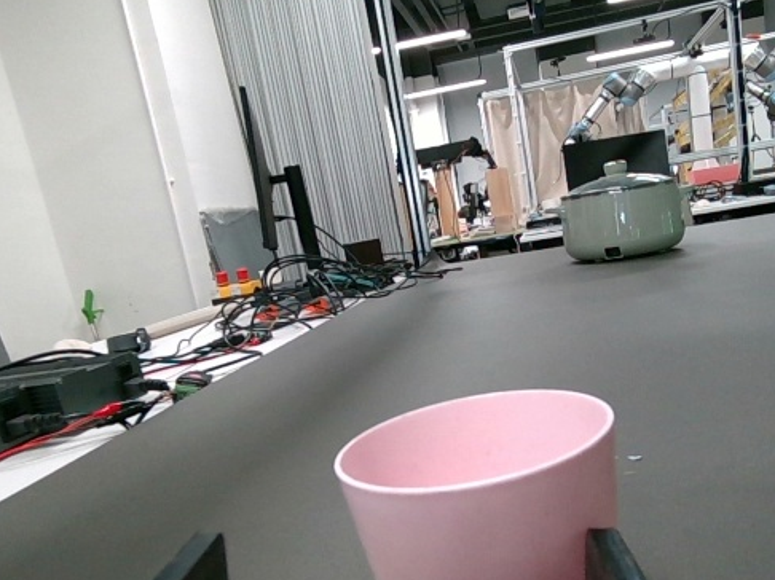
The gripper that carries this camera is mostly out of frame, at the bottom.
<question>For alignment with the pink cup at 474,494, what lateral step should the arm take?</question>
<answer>right 0.6 in</answer>
